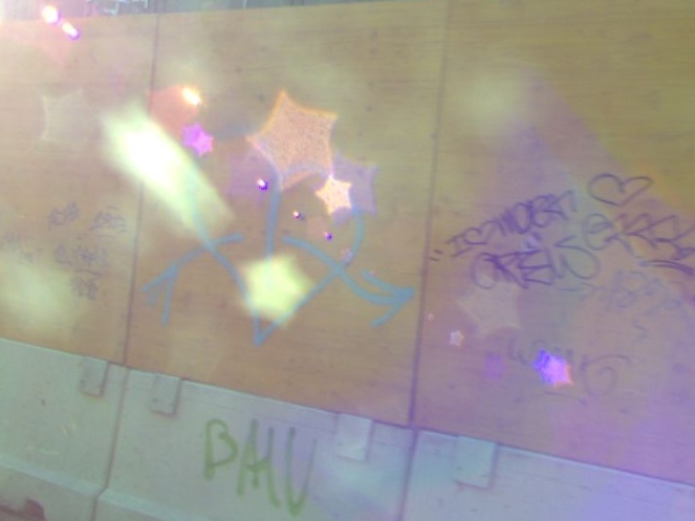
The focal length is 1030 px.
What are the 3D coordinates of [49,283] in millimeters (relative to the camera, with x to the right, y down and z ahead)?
(-1887, 148, 6672)

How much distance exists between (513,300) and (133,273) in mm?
2505

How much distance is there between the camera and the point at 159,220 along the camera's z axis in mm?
6074

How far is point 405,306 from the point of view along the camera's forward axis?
508 cm

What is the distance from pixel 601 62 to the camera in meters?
4.51

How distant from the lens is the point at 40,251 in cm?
670

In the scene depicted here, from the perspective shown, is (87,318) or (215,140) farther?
(87,318)

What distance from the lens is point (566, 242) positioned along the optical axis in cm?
458

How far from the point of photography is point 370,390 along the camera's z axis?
5165 mm

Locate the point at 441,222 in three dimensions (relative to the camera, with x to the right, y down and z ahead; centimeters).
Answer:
(45, -18, 496)

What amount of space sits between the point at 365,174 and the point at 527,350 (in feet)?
4.04

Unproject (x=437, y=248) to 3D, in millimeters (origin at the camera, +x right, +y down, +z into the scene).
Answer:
(439, -52, 4967)

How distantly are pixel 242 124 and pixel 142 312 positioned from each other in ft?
4.12

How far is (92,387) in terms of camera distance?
20.6 feet

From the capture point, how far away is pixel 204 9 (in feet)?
19.6

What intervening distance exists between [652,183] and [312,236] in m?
1.84

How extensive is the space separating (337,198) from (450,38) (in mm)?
971

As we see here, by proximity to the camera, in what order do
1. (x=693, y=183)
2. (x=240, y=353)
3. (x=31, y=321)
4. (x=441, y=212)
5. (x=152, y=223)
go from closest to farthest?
(x=693, y=183) < (x=441, y=212) < (x=240, y=353) < (x=152, y=223) < (x=31, y=321)

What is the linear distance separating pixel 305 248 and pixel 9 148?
8.46 feet

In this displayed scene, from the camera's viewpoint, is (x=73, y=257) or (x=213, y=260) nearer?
(x=213, y=260)

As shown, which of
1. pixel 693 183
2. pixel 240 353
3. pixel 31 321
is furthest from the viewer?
pixel 31 321

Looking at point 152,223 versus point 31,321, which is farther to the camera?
point 31,321

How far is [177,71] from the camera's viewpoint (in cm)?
606
